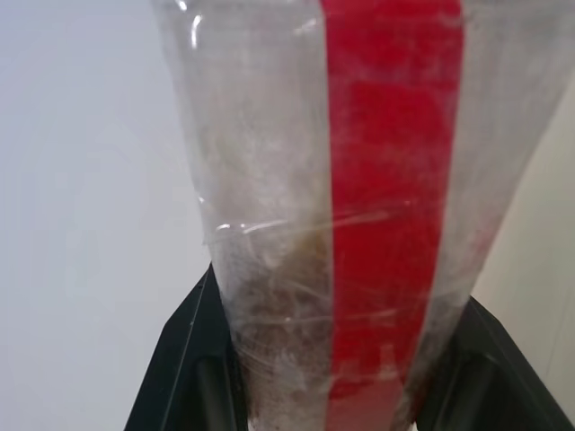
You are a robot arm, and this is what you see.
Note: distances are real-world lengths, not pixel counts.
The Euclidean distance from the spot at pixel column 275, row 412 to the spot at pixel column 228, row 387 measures 12 millimetres.
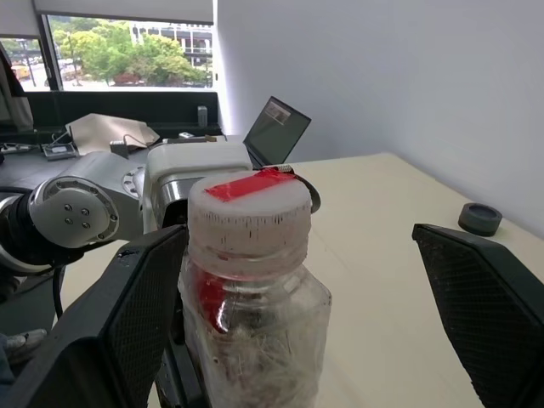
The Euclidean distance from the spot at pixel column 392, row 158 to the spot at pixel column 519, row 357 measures 826 millimetres.
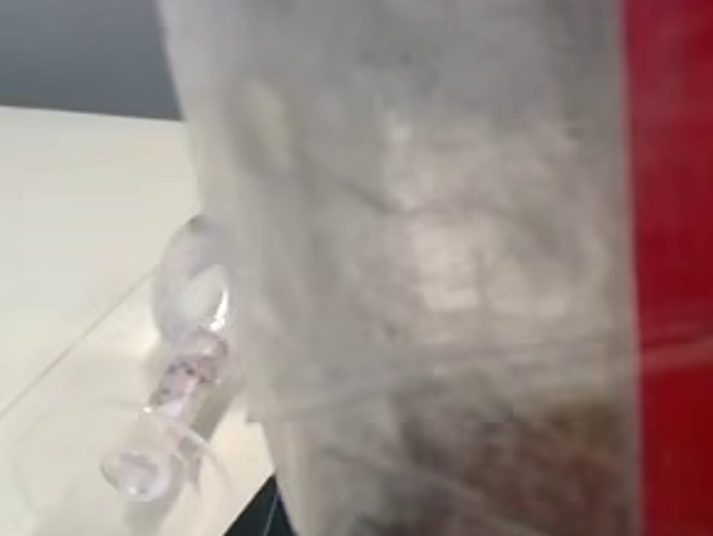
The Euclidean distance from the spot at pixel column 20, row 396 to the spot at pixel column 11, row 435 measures 27 millimetres.
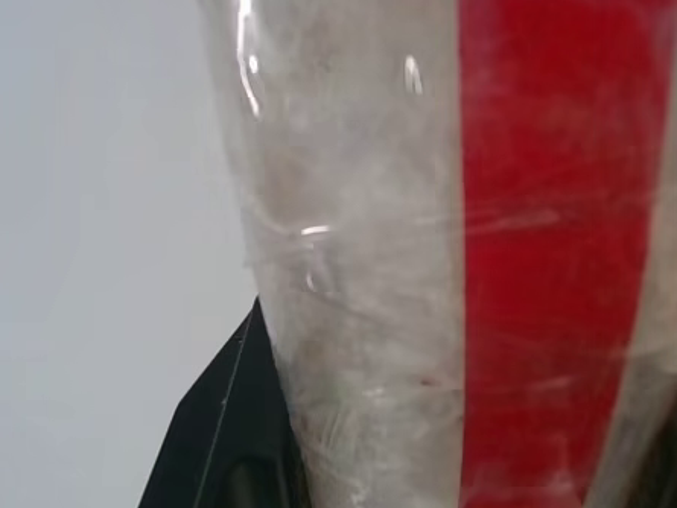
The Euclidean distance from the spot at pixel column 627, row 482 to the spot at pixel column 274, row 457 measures 38 millimetres.
